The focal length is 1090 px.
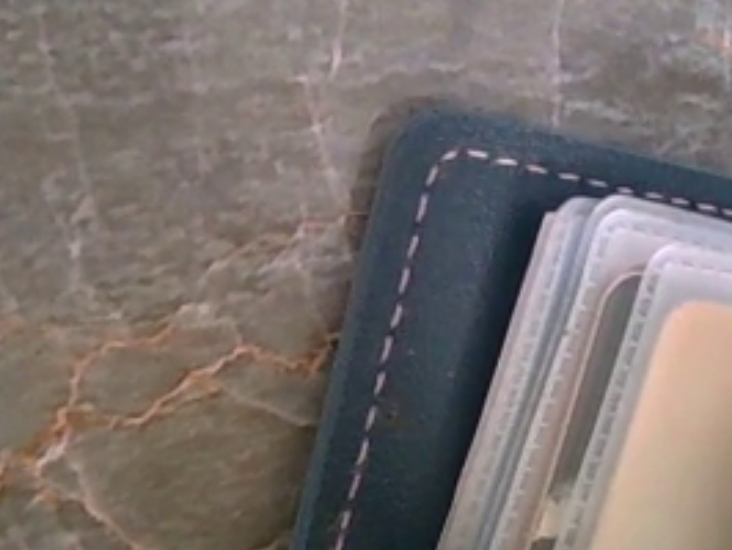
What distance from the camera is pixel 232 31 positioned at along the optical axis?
8.0 centimetres

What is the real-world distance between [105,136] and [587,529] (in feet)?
0.172

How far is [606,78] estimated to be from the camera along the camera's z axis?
0.301 feet

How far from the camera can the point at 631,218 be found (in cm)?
9.0

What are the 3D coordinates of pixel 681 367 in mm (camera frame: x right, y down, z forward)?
(28, 8, 94)

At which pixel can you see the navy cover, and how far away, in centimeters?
(392, 358), 8.9 centimeters

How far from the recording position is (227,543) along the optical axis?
3.67 inches

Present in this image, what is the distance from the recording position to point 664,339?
0.093 m

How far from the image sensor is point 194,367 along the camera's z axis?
87mm

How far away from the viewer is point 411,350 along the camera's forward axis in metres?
0.089

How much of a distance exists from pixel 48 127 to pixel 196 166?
11 millimetres

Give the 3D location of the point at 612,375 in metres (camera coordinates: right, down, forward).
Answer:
(0.021, 0.009, 0.092)

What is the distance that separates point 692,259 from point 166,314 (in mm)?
44

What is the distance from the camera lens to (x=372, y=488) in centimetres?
9.1
